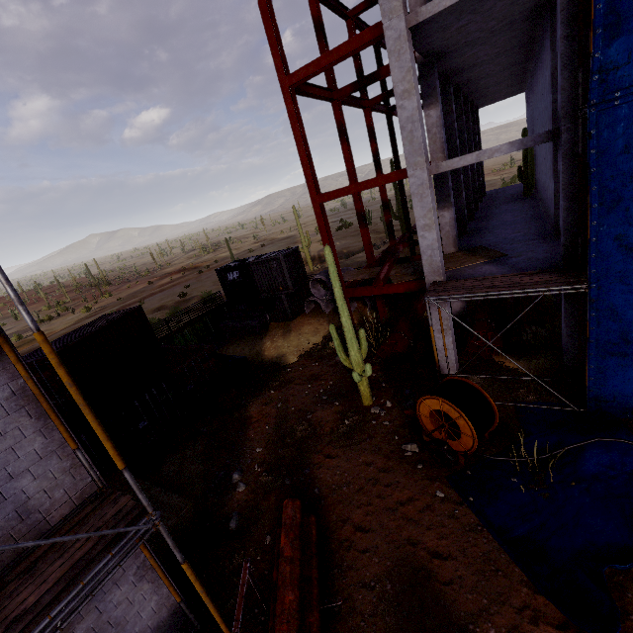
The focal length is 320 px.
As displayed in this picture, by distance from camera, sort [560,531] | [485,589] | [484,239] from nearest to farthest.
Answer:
[485,589]
[560,531]
[484,239]

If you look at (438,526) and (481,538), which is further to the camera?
(438,526)

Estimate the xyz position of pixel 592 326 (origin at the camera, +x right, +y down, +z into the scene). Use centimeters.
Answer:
(719, 27, 823)

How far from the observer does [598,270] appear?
7.67m

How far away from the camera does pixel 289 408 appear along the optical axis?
13602 mm

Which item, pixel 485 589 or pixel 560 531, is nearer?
pixel 485 589

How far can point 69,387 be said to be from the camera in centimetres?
377

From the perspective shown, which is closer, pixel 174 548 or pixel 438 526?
pixel 174 548

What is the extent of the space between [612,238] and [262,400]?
13049 mm

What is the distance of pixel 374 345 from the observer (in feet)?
51.9

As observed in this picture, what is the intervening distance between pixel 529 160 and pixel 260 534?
87.7 feet

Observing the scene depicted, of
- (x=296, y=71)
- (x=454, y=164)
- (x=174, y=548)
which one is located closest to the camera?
(x=174, y=548)

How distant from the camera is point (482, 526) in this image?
7.27m

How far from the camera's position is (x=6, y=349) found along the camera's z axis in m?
4.42

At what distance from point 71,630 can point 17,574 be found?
1.81m

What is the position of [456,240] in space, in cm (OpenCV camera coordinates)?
(629, -340, 1423)

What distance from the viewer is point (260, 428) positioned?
12.9m

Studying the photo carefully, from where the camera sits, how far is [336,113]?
14.4m

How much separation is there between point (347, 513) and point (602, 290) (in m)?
8.62

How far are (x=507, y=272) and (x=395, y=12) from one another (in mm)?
8421

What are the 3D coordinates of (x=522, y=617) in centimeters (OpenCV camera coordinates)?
(372, 543, 570)

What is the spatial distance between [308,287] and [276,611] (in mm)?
19841

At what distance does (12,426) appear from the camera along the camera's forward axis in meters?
4.62
